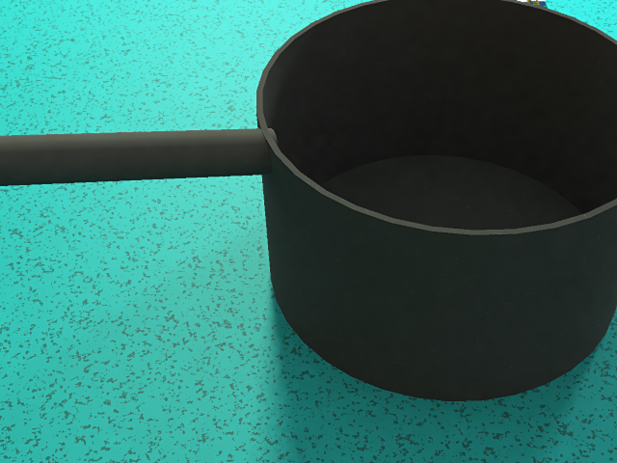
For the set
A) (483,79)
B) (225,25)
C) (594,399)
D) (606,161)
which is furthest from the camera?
(225,25)

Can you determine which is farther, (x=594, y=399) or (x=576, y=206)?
(x=576, y=206)

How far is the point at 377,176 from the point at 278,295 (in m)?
0.121

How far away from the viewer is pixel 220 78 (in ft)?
2.316

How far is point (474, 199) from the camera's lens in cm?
60.2

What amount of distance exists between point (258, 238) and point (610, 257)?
0.209m

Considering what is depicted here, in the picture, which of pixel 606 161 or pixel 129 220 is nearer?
pixel 606 161

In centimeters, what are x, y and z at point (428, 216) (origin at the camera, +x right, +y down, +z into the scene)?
(7.1, -0.9, 59.1)

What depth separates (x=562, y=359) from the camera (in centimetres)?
49.6

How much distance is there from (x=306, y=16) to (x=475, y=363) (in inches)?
14.84

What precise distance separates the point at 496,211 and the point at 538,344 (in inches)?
5.31

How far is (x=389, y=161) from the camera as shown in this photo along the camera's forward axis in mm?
629

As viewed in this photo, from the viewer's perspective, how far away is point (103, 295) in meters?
0.552

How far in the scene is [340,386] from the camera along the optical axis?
504 millimetres

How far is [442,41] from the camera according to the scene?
1.903 ft

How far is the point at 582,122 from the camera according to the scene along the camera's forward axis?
22.25 inches

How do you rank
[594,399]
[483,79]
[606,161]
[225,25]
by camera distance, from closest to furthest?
[594,399] → [606,161] → [483,79] → [225,25]

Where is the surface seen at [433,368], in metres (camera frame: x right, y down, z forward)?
(0.060, 0.066, 0.481)

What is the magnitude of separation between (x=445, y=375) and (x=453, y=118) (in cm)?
19.2

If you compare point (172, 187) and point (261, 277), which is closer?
point (261, 277)

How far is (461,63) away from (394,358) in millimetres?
197

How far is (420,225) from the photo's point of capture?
42.1 cm

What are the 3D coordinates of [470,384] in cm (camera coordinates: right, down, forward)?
(7.9, 7.4, 48.7)
